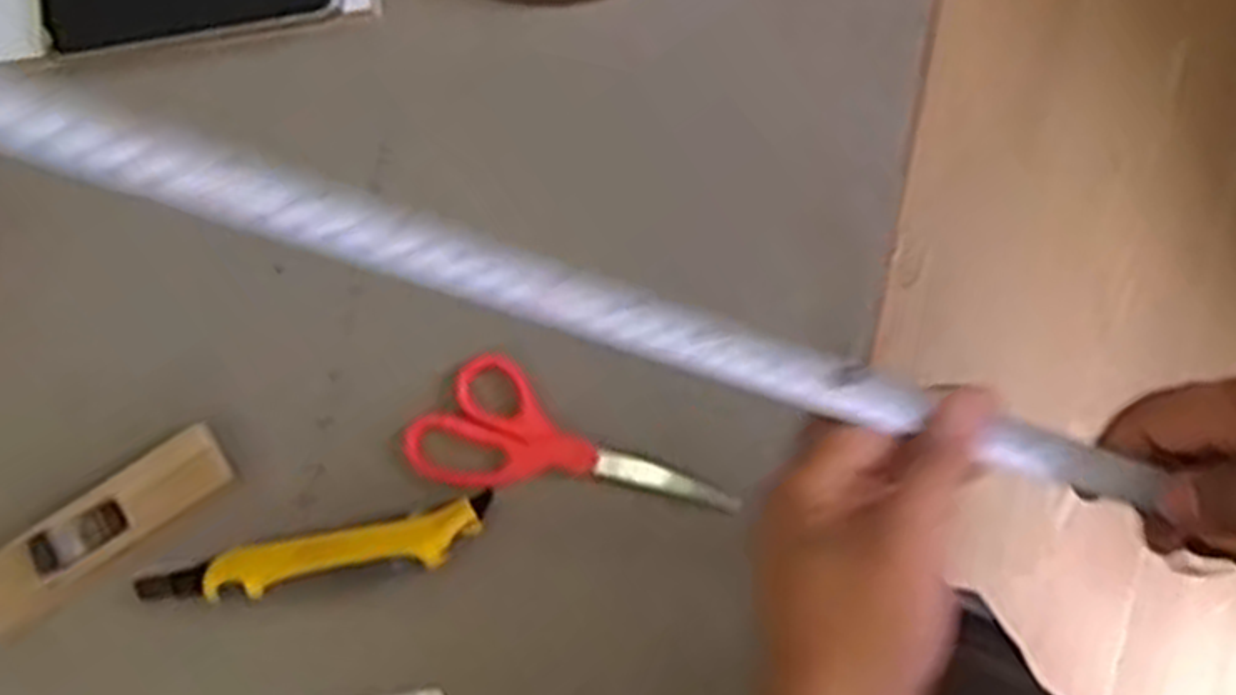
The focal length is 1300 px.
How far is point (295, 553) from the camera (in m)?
0.680
